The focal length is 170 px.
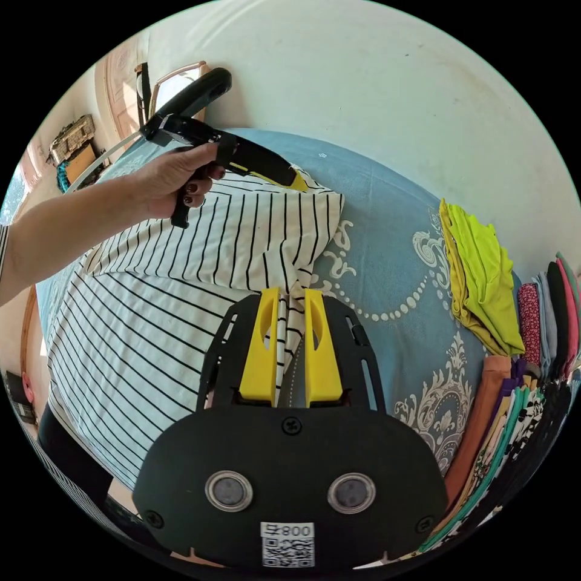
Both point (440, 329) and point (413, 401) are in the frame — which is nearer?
point (413, 401)

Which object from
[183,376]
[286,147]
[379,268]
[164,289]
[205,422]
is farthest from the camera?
[286,147]

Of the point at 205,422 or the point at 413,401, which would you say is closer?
the point at 205,422

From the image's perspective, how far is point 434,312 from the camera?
0.305 m

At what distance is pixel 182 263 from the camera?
0.295 m

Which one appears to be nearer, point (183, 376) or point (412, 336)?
point (183, 376)

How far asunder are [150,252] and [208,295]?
0.662ft

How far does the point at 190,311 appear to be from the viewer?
0.261 metres

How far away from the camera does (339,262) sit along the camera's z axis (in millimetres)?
330

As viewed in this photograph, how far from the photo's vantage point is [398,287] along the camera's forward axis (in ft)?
1.054

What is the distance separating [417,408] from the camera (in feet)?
0.729

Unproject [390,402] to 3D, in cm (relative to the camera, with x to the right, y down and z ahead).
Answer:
(17.3, 18.8, 22.8)

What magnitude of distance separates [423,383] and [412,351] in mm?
73

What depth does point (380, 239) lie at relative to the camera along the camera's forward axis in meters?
0.369

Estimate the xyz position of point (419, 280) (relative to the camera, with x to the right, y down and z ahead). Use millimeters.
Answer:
(308, -33, 335)

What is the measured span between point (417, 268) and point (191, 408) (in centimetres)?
54.6

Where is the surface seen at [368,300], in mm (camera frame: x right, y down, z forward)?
(150, 11, 304)

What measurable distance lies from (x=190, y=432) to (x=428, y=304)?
17.47 inches

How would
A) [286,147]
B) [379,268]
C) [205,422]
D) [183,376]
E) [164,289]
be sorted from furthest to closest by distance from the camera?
[286,147] > [379,268] > [164,289] > [183,376] > [205,422]

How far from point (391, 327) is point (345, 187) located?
41.2 centimetres

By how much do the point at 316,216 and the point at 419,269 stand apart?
28.5 centimetres

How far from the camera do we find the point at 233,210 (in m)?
0.355

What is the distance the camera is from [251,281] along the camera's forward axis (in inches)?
11.49
